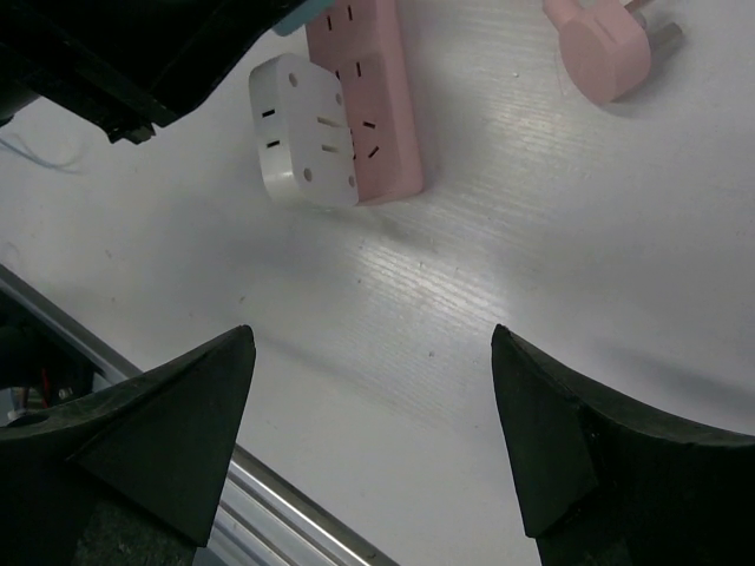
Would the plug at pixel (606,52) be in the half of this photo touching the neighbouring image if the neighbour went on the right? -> yes
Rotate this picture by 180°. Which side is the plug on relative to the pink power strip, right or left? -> left
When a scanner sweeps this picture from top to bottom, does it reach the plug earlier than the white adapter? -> yes
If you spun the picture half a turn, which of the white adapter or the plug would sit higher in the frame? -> the white adapter
